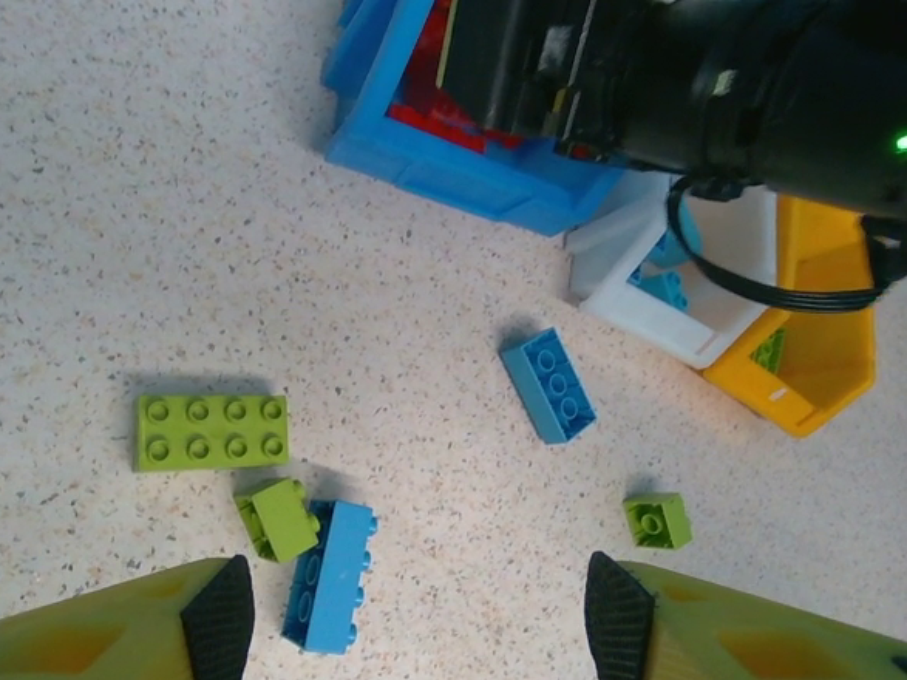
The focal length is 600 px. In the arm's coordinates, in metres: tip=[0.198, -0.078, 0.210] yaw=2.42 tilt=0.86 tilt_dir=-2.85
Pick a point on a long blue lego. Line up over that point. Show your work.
Long blue lego: pixel (325, 595)
Going straight down, the gripper lands at: (178, 534)
Offset right in the picture ~ 0.057 m
Offset up in the picture ~ -0.025 m
Picture right, in the arm's axes = (cos(yaw), sin(yaw)) = (cos(2.42), sin(2.42)) = (-0.751, 0.661)
Picture up, in the arm's axes = (-sin(yaw), cos(yaw)) = (-0.661, -0.751)
Move = offset right * picture right + offset up * picture up = 0.057 * (-0.751, 0.661) + (-0.025) * (-0.661, -0.751) = (-0.026, 0.056) m
Goal = tip + move = (0.198, -0.078) + (-0.026, 0.056) = (0.172, -0.022) m
Distance to move = sqrt((-0.026)**2 + 0.056**2) = 0.062 m
Already lined up (within 0.02 m)? 0.062 >= 0.02, so no
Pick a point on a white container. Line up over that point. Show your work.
White container: pixel (617, 240)
Going straight down, the gripper lands at: (178, 534)
Offset right in the picture ~ 0.231 m
Offset up in the picture ~ 0.174 m
Picture right, in the arm's axes = (cos(yaw), sin(yaw)) = (cos(2.42), sin(2.42)) = (-0.751, 0.661)
Picture up, in the arm's axes = (-sin(yaw), cos(yaw)) = (-0.661, -0.751)
Move = offset right * picture right + offset up * picture up = 0.231 * (-0.751, 0.661) + 0.174 * (-0.661, -0.751) = (-0.288, 0.022) m
Goal = tip + move = (0.198, -0.078) + (-0.288, 0.022) = (-0.090, -0.056) m
Distance to move = sqrt((-0.288)**2 + 0.022**2) = 0.289 m
Already lined up (within 0.02 m)? 0.289 >= 0.02, so no
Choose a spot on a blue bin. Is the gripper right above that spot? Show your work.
Blue bin: pixel (533, 189)
Going straight down, the gripper lands at: (178, 534)
Offset right in the picture ~ 0.158 m
Offset up in the picture ~ 0.183 m
Picture right, in the arm's axes = (cos(yaw), sin(yaw)) = (cos(2.42), sin(2.42)) = (-0.751, 0.661)
Picture up, in the arm's axes = (-sin(yaw), cos(yaw)) = (-0.661, -0.751)
Move = offset right * picture right + offset up * picture up = 0.158 * (-0.751, 0.661) + 0.183 * (-0.661, -0.751) = (-0.240, -0.033) m
Goal = tip + move = (0.198, -0.078) + (-0.240, -0.033) = (-0.042, -0.111) m
Distance to move = sqrt((-0.240)**2 + (-0.033)**2) = 0.242 m
Lined up (within 0.02 m)? 0.242 >= 0.02, so no
